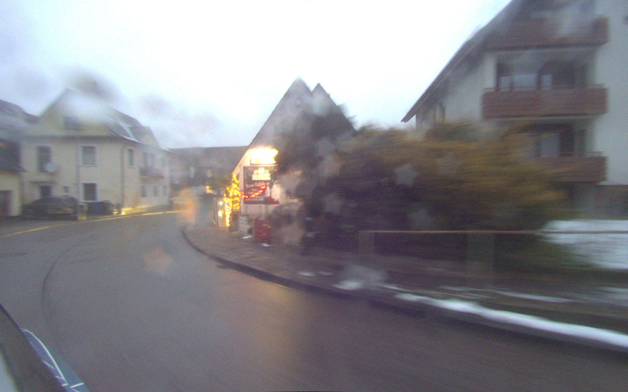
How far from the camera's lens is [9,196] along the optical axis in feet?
72.4

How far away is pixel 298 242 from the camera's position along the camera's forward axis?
31.1 feet

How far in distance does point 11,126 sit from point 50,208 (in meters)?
9.27

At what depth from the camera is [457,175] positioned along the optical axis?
5.63 meters

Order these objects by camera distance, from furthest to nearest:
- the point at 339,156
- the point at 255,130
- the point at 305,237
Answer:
the point at 255,130
the point at 305,237
the point at 339,156

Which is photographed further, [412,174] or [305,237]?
[305,237]

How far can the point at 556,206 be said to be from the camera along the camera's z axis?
5.46 metres

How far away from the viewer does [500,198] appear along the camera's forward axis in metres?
5.37

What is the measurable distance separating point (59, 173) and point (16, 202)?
290 inches

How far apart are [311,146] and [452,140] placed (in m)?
3.15

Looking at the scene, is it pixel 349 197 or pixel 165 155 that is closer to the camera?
pixel 349 197

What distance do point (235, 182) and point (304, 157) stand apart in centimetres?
1084

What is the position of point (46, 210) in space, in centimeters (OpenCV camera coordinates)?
(-2118, 126, 2636)

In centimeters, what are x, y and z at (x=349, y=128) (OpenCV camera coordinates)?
(102, -161, 818)

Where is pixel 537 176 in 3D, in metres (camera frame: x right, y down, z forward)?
(3.74, -0.29, 5.33)

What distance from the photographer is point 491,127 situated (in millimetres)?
5767

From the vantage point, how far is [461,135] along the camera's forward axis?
19.3 ft

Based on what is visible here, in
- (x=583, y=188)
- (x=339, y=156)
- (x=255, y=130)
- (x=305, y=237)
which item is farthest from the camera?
(x=255, y=130)

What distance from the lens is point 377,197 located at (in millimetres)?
7049

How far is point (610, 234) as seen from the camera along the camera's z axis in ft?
20.6

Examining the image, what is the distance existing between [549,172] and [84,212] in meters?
27.3

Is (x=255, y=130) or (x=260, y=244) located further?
(x=255, y=130)

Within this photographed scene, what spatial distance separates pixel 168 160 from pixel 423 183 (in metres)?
40.3
